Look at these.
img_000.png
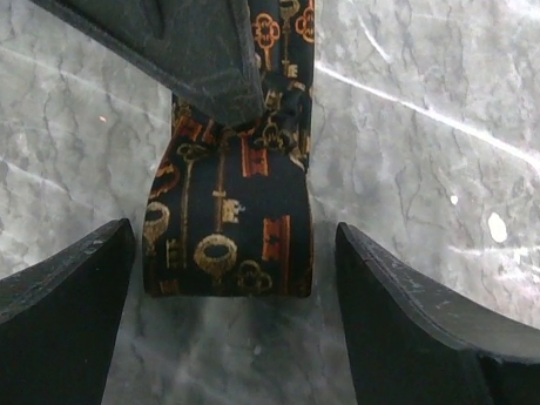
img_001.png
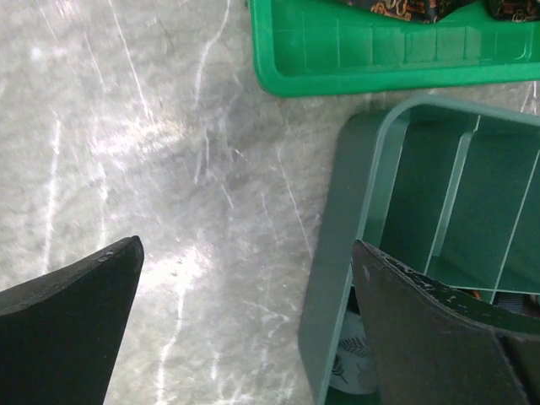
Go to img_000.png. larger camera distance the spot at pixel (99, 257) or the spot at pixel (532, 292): the spot at pixel (532, 292)
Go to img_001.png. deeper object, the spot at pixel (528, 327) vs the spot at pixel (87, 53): the spot at pixel (87, 53)
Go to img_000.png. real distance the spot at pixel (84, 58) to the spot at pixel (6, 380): 11.9 cm
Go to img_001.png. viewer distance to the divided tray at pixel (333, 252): 25.1 cm
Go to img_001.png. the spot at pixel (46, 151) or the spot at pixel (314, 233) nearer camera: the spot at pixel (46, 151)
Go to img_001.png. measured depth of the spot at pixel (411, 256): 26.3 cm
